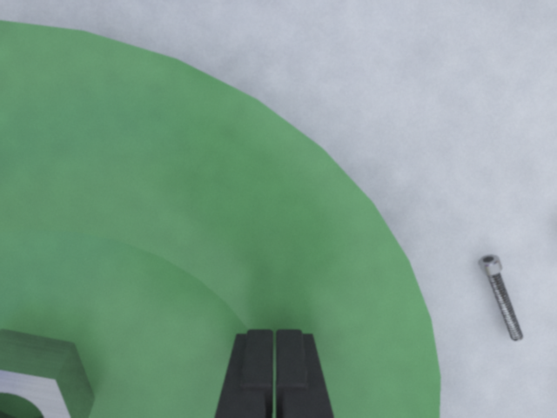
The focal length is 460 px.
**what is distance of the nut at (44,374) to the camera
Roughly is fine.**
About 0.11 m

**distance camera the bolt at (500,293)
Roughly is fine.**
About 0.14 m

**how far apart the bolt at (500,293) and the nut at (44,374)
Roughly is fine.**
About 0.13 m

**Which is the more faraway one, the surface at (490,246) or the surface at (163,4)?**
The surface at (490,246)

